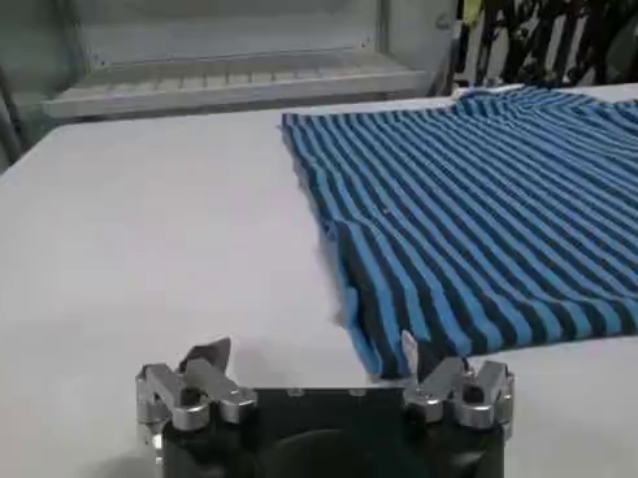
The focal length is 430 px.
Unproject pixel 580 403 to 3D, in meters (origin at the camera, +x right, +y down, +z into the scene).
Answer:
(0.117, 0.074, 0.198)

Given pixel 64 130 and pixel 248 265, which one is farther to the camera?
pixel 64 130

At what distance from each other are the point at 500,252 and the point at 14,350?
0.30m

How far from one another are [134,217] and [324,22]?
3.797ft

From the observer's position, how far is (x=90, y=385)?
0.675 feet

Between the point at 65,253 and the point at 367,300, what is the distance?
0.23 m

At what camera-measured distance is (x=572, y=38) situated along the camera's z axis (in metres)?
1.27

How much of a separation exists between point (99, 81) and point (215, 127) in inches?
29.50

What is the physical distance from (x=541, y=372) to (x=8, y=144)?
1.04 m

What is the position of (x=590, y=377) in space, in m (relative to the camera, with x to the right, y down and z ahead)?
(0.129, 0.066, 0.211)

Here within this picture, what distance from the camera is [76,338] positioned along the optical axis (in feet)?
0.76

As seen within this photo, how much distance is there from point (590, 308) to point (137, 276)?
27.3cm

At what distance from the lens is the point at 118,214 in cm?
35.6

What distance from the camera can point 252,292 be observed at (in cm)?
26.7

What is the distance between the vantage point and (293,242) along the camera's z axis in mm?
317

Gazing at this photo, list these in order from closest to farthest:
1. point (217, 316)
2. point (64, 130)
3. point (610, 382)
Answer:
1. point (610, 382)
2. point (217, 316)
3. point (64, 130)

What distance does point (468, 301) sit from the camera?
0.25m

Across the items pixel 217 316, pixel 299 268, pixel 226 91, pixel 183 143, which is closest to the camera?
pixel 217 316

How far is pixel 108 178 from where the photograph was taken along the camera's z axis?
1.390ft

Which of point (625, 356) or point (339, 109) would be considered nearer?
point (625, 356)

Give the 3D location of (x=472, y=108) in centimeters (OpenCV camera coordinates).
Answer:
(19.8, -17.0, 57.2)

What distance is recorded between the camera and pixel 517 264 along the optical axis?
28.9cm

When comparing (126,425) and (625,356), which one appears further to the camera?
(625,356)
